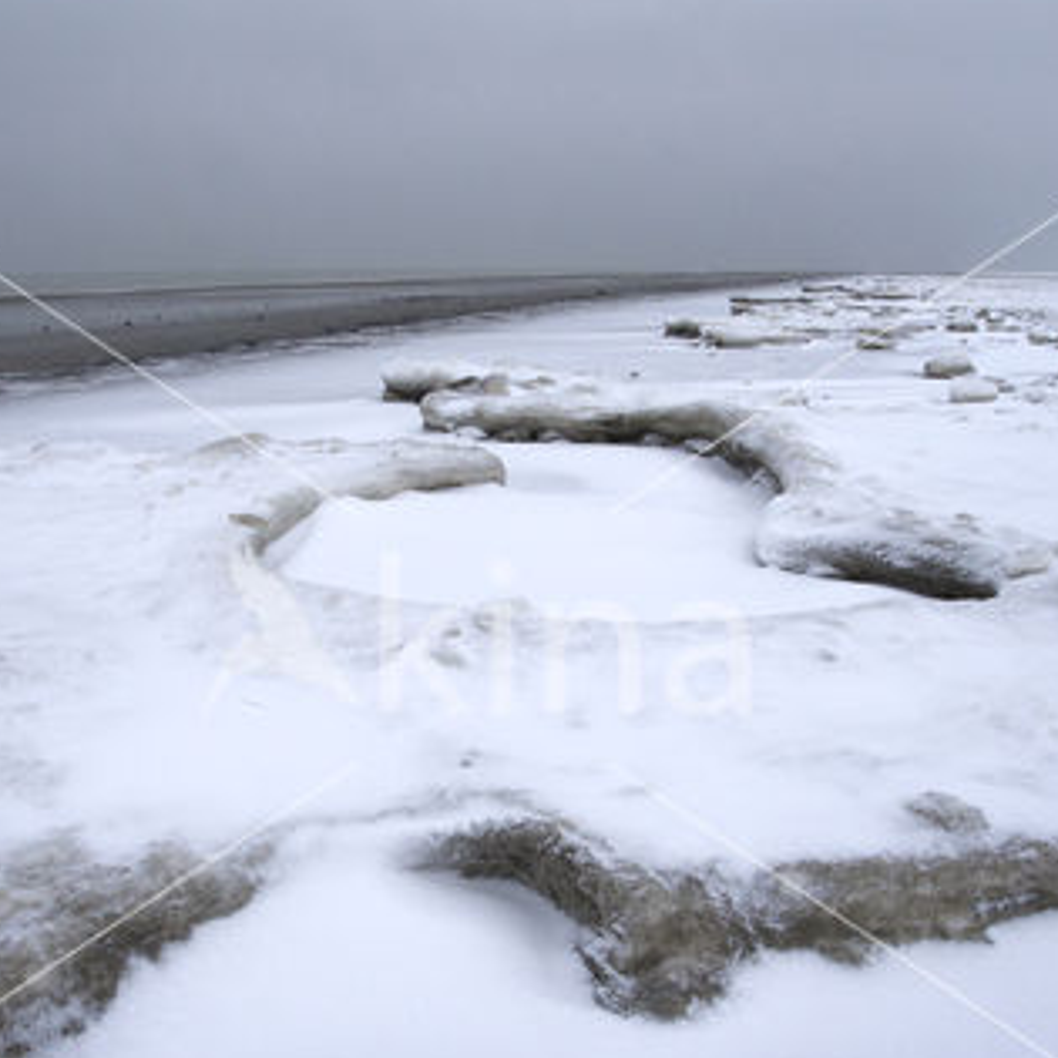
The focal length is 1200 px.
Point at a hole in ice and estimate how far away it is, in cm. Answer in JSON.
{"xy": [565, 539], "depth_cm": 397.9}
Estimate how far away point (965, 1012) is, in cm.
200.7
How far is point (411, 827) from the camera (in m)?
2.25
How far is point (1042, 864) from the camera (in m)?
2.19
